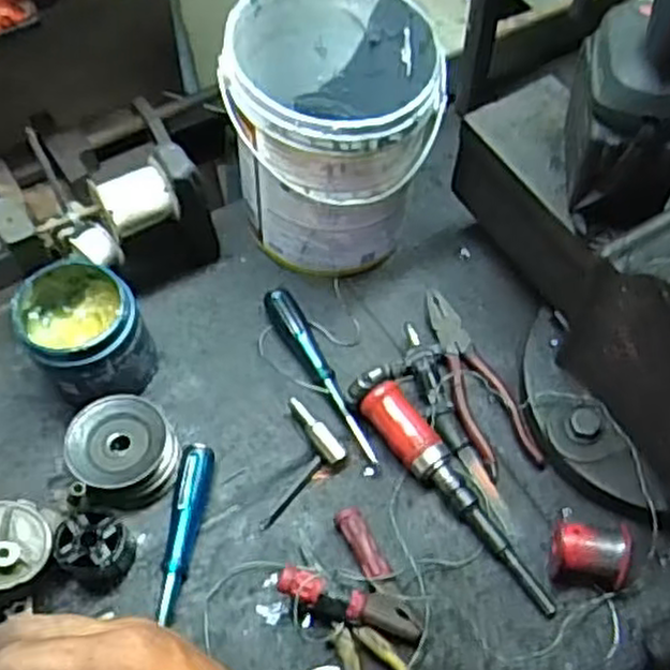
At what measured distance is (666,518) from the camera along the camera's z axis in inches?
24.09

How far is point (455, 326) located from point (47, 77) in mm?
1843

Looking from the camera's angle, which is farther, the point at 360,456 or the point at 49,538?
the point at 360,456

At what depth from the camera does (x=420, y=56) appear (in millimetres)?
671

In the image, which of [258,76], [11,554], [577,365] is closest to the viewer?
[11,554]

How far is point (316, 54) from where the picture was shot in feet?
2.444

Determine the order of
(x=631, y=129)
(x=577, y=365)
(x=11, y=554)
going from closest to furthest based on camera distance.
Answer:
(x=631, y=129) → (x=11, y=554) → (x=577, y=365)

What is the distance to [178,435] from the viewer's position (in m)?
0.688

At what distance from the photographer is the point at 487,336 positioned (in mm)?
724

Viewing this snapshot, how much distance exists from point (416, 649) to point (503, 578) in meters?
0.092

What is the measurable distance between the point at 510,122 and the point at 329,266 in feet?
0.697

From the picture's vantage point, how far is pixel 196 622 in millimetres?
609

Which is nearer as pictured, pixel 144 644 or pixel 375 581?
pixel 144 644

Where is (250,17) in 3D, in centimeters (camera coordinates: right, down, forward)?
(-6.7, -25.8, 66.6)

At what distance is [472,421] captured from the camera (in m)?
0.680

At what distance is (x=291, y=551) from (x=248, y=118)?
347mm

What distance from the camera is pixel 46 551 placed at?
595 millimetres

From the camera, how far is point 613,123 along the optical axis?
1.712 feet

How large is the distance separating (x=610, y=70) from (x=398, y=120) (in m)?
0.160

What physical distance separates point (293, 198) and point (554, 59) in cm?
36.8

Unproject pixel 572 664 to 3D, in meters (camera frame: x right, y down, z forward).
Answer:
(0.184, 0.255, 0.576)

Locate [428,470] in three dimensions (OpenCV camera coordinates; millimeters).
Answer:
(77, 111, 634)

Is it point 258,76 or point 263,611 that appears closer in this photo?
point 263,611
